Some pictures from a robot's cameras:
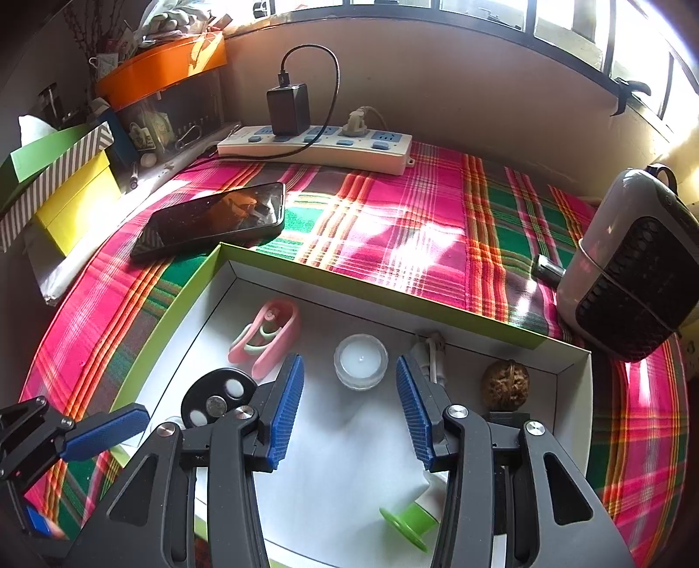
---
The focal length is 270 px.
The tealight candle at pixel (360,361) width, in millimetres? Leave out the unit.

27

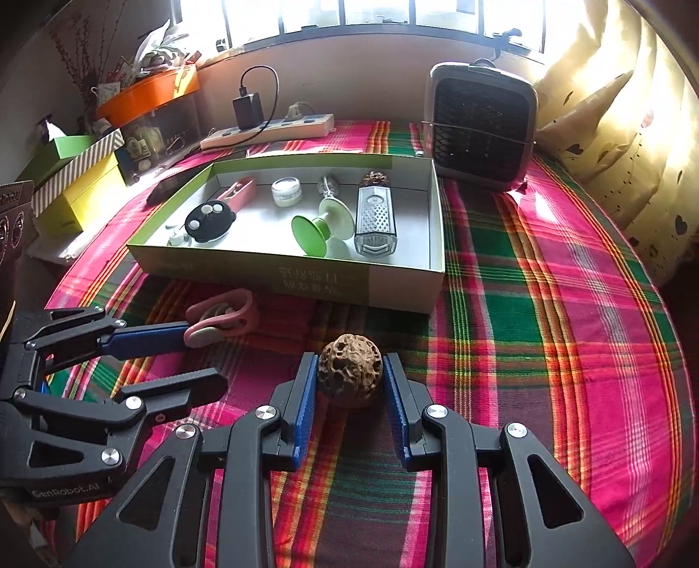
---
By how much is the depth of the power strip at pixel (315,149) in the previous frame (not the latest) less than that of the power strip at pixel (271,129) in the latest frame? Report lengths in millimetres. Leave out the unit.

109

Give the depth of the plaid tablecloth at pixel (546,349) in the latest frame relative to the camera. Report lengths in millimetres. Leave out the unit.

128

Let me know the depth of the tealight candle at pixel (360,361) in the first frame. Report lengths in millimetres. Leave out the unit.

130

